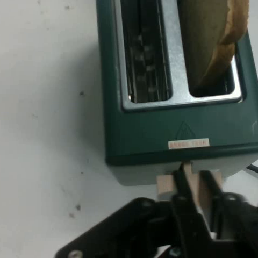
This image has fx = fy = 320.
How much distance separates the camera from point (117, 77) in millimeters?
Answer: Somewhere near 261 mm.
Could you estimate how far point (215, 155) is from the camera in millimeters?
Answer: Roughly 241 mm from the viewpoint.
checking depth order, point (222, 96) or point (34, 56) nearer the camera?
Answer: It looks like point (222, 96) is nearer.
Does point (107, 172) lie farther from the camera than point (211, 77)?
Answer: Yes
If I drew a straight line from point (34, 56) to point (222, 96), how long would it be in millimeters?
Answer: About 298 mm.
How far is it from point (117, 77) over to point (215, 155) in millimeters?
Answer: I'd say 98 mm.
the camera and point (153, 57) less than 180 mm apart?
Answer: No
